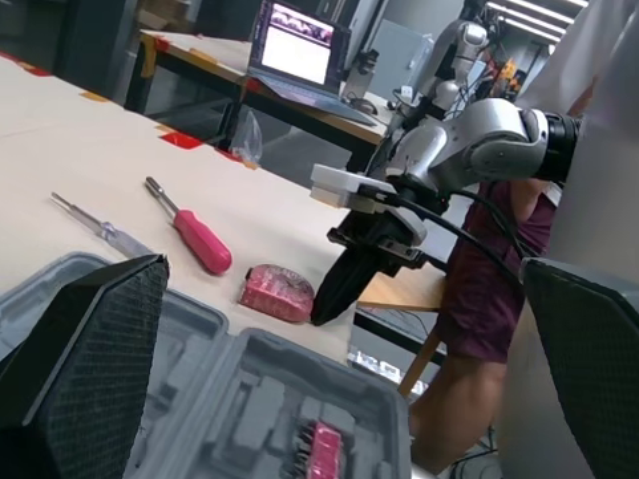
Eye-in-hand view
How far back from the lens is the person located at [466, 307]?
99.7 centimetres
Determine whether pixel [213, 477] is located at a distance greater than 10 centimetres from the camera. Answer yes or no.
yes
what is distance of pixel [299, 354] to the camera
35.0 centimetres
Which has the larger distance to the camera, pixel [237, 312] or pixel [71, 293]?
pixel [237, 312]
nearer the camera? pixel [213, 353] or pixel [7, 331]
pixel [7, 331]
How far away from the viewer does pixel [480, 389] sit?
103.5 centimetres
